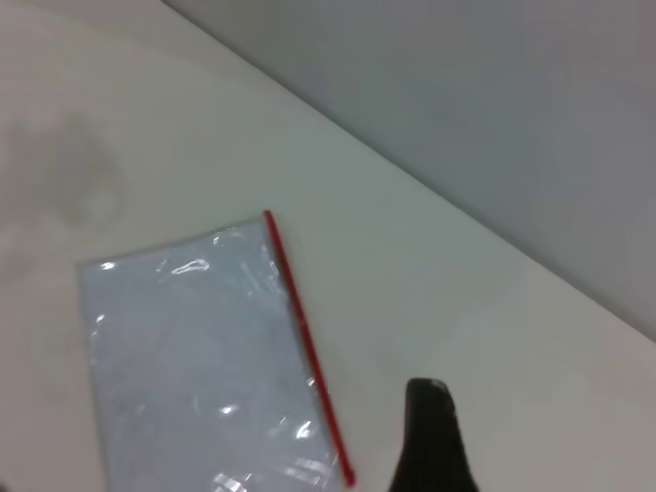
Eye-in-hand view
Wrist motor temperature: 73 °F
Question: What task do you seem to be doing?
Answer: I seem to be reaching toward a clear plastic bag with a red strip along one edge, perhaps to handle it.

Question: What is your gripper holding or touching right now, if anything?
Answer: Nothing that can be seen

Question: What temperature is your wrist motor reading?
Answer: My wrist motor is reading 73 °F.

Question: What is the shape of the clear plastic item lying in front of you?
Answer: Flat and roughly rectangular

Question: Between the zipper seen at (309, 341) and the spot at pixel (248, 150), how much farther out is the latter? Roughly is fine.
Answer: About 12 cm

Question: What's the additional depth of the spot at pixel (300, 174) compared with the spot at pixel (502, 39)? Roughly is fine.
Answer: About 24 cm

